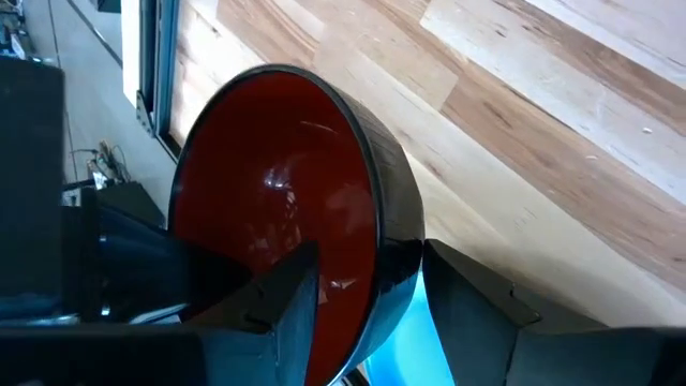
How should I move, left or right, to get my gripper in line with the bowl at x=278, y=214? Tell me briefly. From what I can see, left.
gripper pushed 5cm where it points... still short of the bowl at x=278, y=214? yep
